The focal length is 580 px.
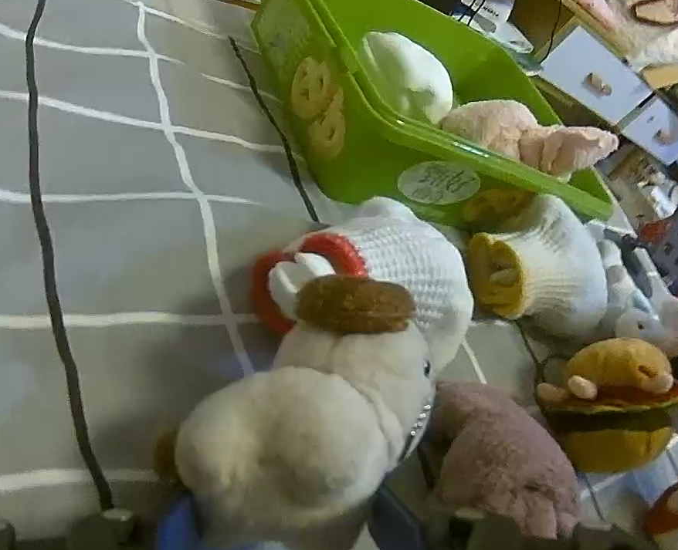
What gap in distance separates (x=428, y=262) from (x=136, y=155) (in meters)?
0.136

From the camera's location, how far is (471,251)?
0.344m

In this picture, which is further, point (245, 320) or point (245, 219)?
point (245, 219)

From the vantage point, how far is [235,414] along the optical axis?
11.9cm

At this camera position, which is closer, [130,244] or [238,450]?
[238,450]

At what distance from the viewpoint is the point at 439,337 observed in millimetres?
217

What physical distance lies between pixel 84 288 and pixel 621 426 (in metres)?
0.267

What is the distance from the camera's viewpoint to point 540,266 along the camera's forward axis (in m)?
0.317

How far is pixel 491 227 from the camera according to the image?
1.280 feet

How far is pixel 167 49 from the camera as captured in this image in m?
0.310

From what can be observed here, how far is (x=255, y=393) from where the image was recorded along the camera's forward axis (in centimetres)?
12.3

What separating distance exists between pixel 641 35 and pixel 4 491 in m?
1.652

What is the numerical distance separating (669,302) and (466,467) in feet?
0.814

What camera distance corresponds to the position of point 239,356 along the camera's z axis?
0.215 m

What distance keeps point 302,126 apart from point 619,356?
0.719 feet

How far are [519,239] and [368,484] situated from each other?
0.242 m

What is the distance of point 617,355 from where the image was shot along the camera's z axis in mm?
284

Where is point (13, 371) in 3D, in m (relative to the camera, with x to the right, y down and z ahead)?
(-0.099, 0.027, 0.154)

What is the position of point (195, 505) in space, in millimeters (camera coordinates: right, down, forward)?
(-31, 50, 115)

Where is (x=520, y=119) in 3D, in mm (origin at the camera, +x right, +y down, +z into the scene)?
(123, -108, 371)

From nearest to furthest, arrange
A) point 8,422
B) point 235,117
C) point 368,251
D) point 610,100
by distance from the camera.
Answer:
point 8,422, point 368,251, point 235,117, point 610,100

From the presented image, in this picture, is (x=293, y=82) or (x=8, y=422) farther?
(x=293, y=82)

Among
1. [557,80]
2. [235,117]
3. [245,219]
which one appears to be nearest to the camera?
[245,219]
